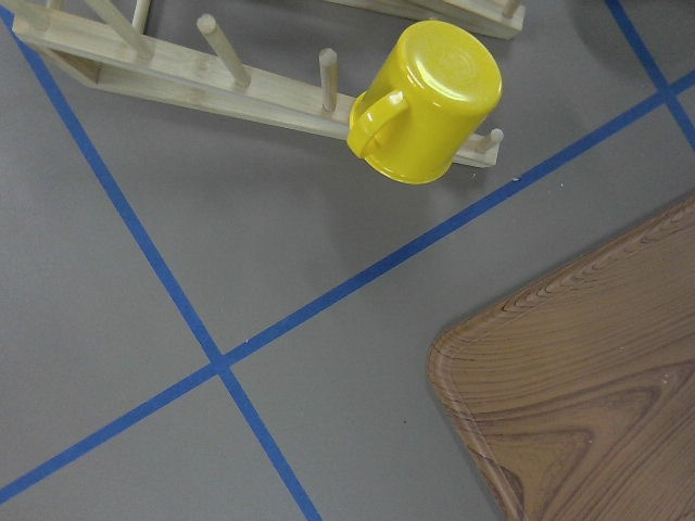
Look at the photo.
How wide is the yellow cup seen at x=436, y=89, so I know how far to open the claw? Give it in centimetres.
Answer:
That'd be about 6.2 cm.
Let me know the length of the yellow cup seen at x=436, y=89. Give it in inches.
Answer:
Estimated 3.7 in.
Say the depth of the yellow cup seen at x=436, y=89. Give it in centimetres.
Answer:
It's about 26.7 cm away.
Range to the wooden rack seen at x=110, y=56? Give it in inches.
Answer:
I'd say 11.6 in.
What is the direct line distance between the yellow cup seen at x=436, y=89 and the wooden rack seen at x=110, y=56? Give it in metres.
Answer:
About 0.190 m, straight-line.
